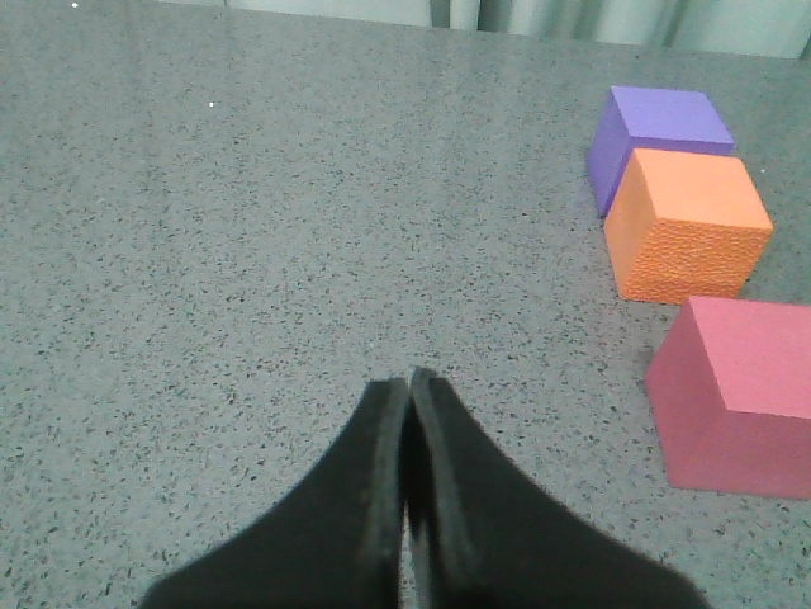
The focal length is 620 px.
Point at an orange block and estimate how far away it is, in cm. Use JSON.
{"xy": [688, 225], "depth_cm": 31.0}
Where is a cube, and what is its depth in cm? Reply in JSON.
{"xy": [727, 381], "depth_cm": 23.8}
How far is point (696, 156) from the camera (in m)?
0.35
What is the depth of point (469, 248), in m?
0.37
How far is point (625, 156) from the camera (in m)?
0.37
